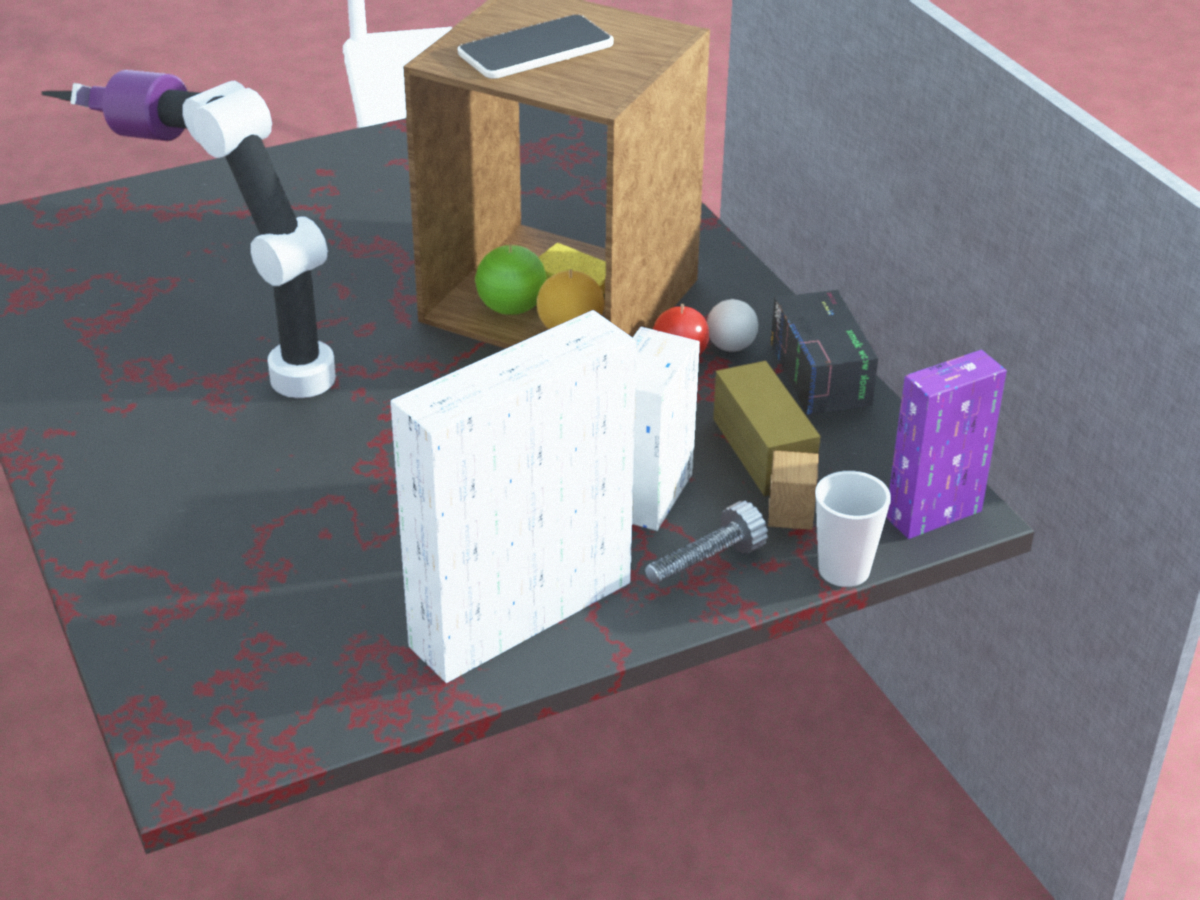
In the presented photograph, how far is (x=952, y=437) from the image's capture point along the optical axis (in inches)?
69.74

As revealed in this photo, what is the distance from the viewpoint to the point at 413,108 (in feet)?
6.386

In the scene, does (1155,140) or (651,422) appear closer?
(651,422)

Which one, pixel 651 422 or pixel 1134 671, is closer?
pixel 651 422

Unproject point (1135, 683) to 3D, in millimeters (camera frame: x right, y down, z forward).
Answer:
(619, 270, 2175)

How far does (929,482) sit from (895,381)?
28.12 inches

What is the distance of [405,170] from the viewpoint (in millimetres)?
2375

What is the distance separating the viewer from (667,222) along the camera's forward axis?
6.703ft

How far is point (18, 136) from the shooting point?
4.042m

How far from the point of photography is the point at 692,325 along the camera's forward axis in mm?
2021

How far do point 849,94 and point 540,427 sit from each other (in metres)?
1.006

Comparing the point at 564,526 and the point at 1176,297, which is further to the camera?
the point at 1176,297

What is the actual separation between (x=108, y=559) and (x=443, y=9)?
299.7 cm

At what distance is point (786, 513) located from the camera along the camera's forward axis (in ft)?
5.995

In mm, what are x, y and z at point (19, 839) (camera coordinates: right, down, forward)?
(-782, 525, 2534)

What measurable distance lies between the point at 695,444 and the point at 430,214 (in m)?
0.393

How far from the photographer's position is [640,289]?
6.656ft
